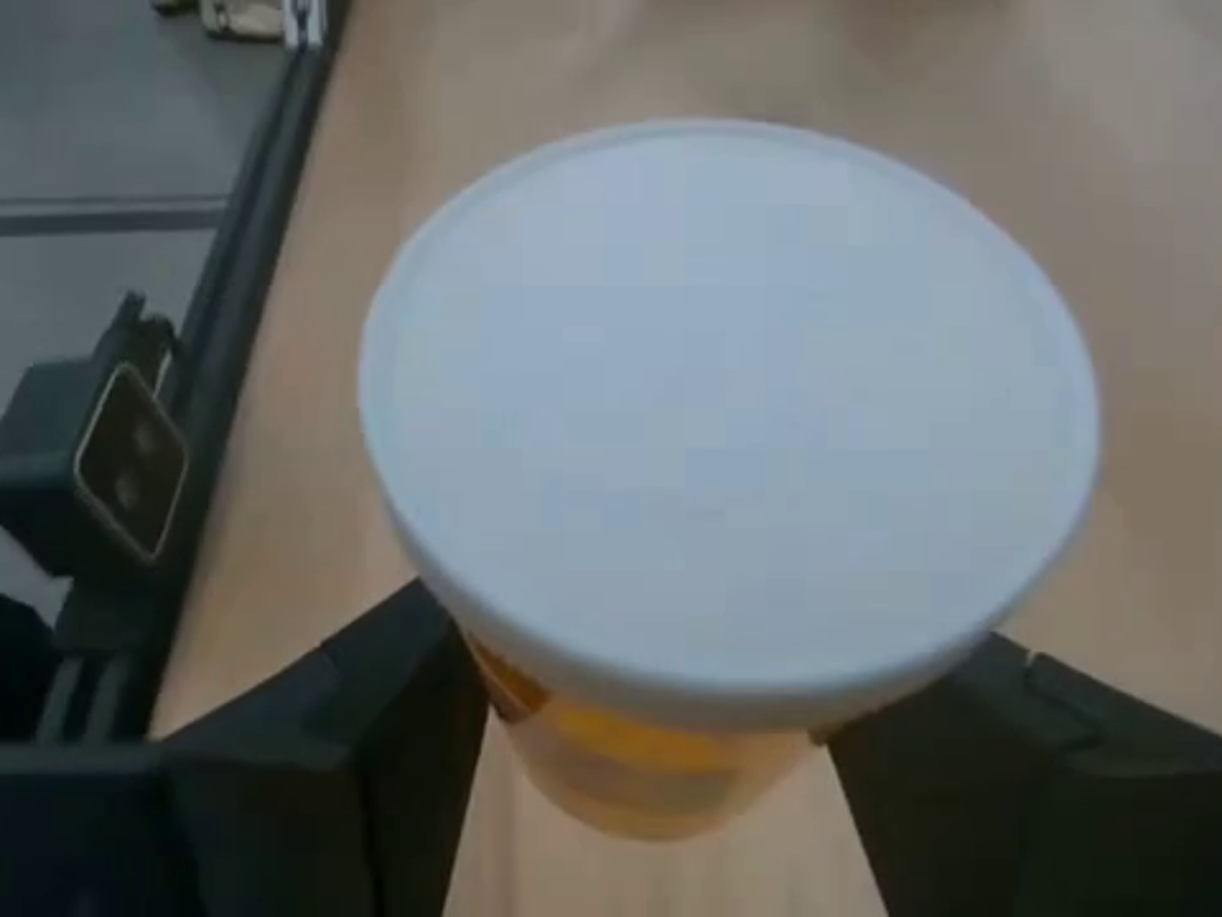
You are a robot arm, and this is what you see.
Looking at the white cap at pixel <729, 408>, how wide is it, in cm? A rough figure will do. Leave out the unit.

4

